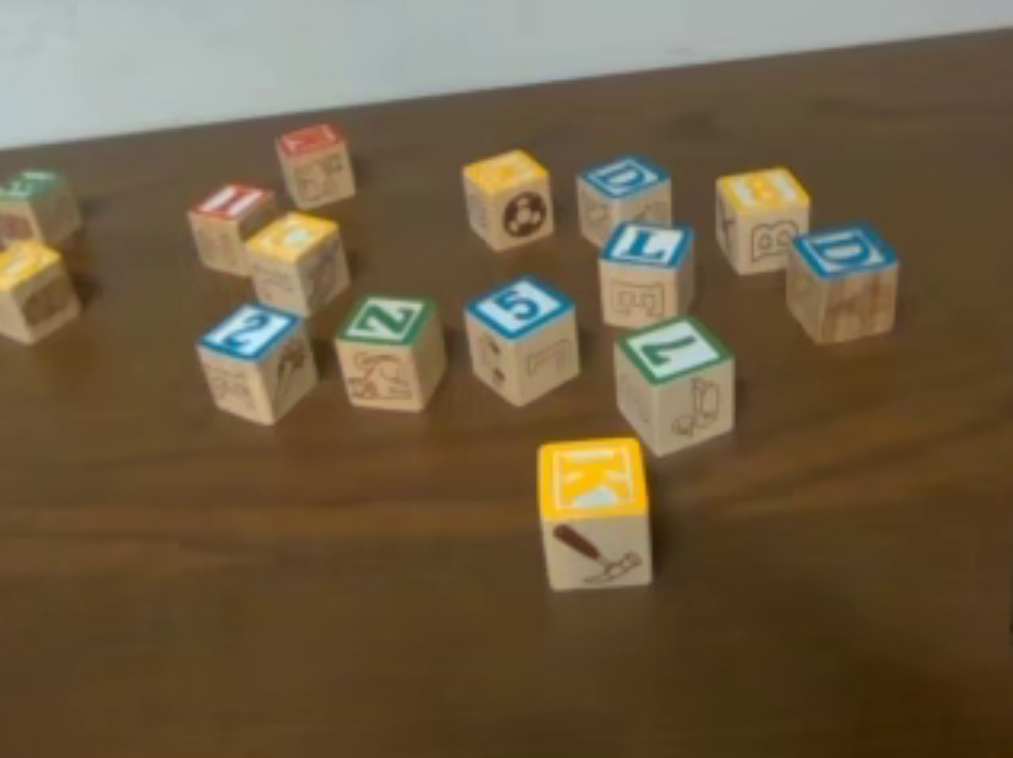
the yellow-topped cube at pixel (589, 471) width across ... 2.9 cm
